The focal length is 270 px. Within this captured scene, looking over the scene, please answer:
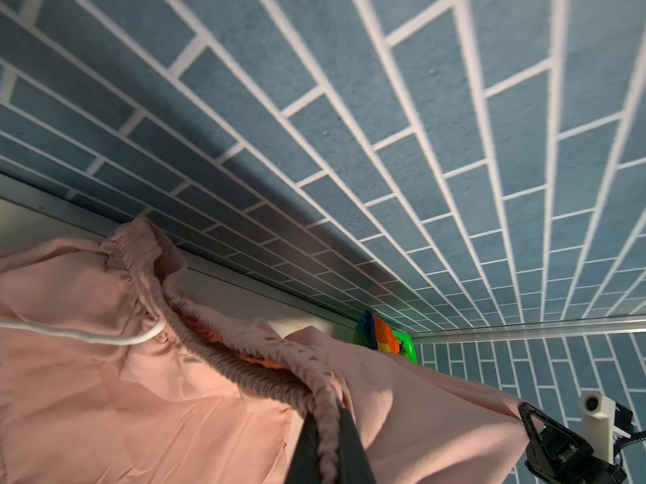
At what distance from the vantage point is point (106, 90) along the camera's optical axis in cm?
20.4

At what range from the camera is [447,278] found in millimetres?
470

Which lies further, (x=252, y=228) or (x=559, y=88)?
(x=252, y=228)

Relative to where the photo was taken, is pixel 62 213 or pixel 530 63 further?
pixel 62 213

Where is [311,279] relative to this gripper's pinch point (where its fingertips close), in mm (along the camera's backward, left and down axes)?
(-385, 20, 7)

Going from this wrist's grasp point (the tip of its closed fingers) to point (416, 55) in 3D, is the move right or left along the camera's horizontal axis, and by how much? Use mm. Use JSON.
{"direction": "right", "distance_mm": 52}

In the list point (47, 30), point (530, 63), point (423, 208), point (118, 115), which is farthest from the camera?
point (423, 208)

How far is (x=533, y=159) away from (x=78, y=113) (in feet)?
1.163

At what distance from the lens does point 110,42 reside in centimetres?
17.6

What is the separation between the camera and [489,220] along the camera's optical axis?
0.949ft

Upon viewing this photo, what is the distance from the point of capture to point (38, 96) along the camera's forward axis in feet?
0.698

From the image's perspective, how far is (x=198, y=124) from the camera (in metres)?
0.222

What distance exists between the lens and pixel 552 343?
0.729m

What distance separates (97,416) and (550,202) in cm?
45.6

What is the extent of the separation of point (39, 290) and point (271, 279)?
29.3cm

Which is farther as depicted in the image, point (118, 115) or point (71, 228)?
point (71, 228)

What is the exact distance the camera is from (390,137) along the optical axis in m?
0.208

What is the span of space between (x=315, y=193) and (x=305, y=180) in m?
0.019

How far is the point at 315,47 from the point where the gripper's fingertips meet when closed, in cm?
17.6

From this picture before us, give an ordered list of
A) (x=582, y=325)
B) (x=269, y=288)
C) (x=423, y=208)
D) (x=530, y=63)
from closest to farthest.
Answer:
1. (x=530, y=63)
2. (x=423, y=208)
3. (x=269, y=288)
4. (x=582, y=325)

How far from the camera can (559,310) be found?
0.583 metres

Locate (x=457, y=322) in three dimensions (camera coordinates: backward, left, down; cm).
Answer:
(-77.1, -39.2, 22.4)

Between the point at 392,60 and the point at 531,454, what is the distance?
1.493 feet

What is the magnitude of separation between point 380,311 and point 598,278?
1.316 ft

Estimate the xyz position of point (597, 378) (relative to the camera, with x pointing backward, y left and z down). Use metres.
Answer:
(-0.643, -0.687, 0.318)

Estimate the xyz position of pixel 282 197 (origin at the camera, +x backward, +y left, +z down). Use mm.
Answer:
(-291, 43, -42)

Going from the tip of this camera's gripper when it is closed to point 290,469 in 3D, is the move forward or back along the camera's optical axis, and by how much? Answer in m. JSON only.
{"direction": "back", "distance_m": 0.026}
